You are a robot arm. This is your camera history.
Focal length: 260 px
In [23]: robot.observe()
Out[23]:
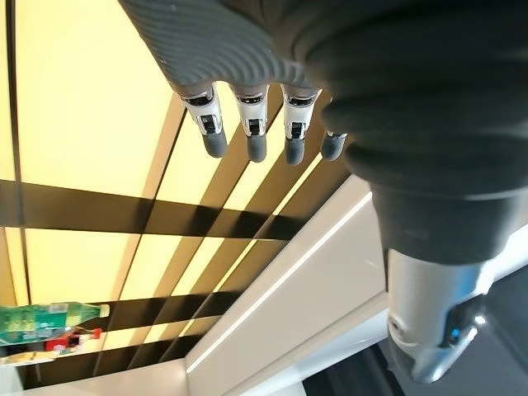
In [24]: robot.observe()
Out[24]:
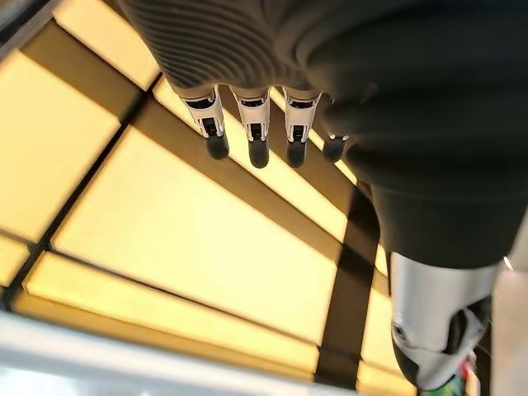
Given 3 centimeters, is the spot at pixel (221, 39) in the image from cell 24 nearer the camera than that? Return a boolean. false
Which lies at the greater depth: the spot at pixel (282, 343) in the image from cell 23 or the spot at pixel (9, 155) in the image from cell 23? spot at pixel (282, 343) in the image from cell 23
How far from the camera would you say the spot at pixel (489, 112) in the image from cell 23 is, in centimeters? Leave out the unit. 4.9
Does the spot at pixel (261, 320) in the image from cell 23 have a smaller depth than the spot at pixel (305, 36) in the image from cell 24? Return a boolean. false
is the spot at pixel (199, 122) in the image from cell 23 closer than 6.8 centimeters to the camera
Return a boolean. false
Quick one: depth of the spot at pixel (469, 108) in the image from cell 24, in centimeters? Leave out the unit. 5.3
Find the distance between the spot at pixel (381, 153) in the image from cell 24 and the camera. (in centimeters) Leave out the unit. 6.8
